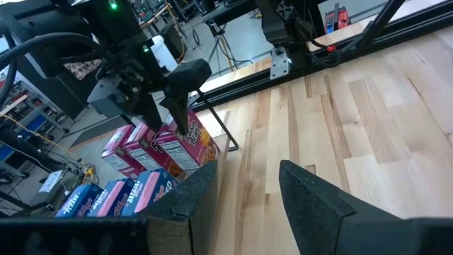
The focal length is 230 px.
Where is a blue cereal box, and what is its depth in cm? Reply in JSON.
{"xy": [110, 201], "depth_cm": 29.4}
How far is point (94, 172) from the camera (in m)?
2.80
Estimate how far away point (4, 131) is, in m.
2.47
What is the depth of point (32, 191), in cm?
314.3
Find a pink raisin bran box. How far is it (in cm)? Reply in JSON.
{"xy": [115, 156], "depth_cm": 41.1}
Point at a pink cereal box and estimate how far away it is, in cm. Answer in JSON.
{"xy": [192, 149], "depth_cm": 38.2}
